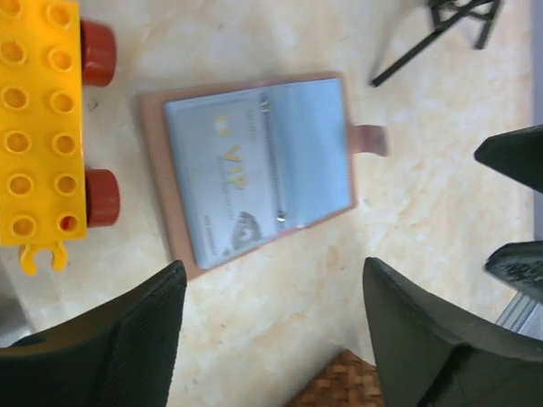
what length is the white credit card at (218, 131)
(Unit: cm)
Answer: 9.4 cm
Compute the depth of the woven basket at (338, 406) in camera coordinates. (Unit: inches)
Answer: 11.5 in
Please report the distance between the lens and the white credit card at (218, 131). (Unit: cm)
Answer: 22.1 cm
